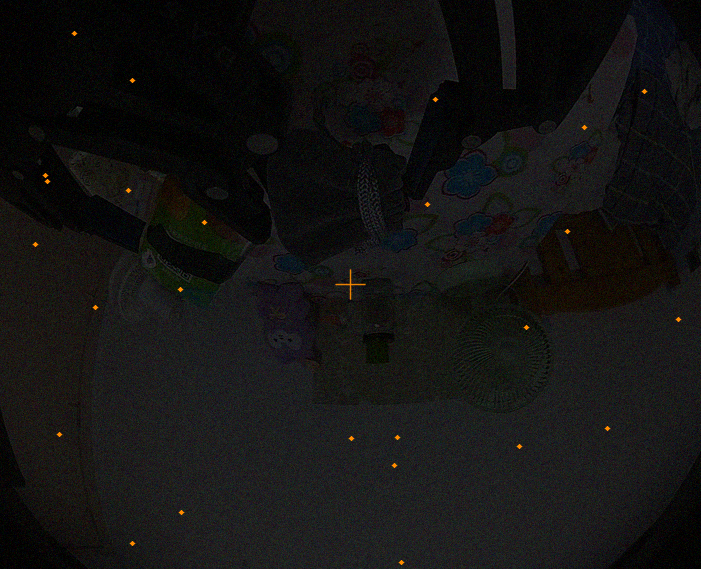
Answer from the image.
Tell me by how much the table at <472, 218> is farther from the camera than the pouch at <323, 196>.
0.318 meters
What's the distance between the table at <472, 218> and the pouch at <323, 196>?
0.388 meters
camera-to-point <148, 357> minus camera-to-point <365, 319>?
0.184 meters
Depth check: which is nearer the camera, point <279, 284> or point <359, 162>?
Point <359, 162>
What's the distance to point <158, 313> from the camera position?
0.662 meters
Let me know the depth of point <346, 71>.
0.213 meters
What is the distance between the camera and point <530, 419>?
0.492 meters
